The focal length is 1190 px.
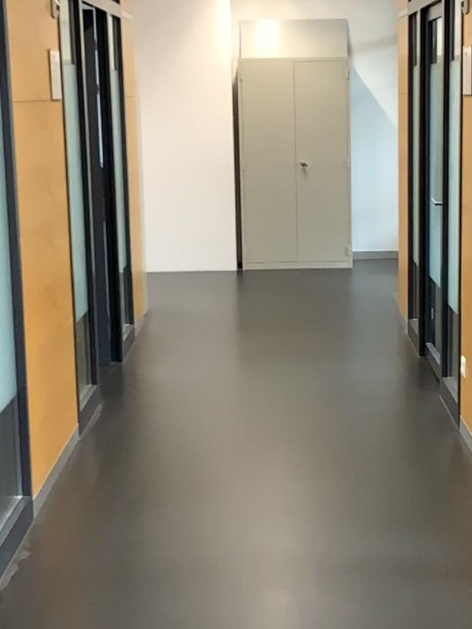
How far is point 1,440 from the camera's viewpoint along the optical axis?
4214 mm

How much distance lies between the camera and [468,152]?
4876 millimetres

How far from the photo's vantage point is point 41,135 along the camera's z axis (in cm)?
459

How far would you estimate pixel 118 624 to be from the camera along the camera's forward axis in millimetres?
3704

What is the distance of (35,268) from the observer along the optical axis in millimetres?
4749

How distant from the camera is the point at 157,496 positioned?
4.84 metres

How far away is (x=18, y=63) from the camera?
432 cm

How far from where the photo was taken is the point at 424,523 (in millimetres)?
4464
